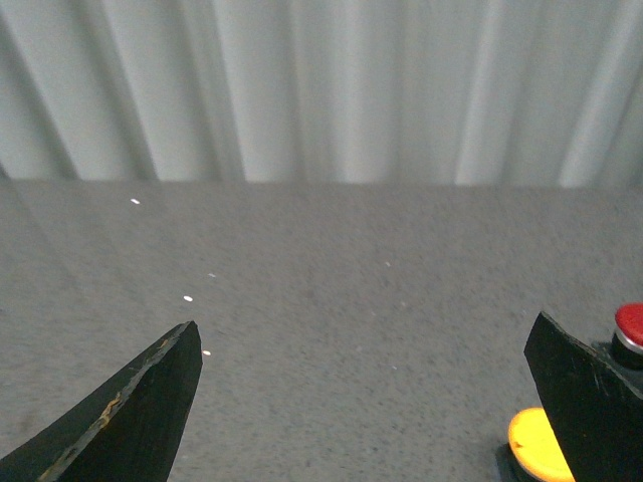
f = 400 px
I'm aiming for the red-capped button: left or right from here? right
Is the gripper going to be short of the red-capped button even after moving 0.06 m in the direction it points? Yes
